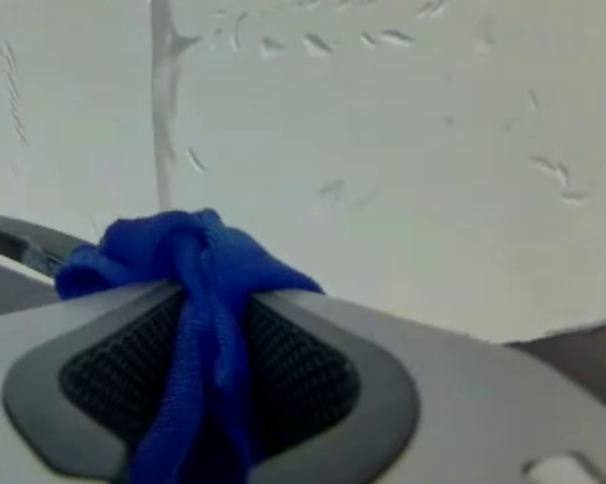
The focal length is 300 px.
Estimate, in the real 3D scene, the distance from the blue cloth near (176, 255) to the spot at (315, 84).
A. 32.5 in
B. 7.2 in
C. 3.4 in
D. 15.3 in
C.
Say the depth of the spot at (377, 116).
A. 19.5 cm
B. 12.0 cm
B.
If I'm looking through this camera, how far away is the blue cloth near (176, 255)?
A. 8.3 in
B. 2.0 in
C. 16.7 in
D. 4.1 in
D.
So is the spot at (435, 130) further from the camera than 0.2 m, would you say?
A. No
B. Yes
A.
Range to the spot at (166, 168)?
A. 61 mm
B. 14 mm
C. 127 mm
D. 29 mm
C.
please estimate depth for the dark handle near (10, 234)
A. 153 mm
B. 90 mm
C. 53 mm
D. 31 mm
B.
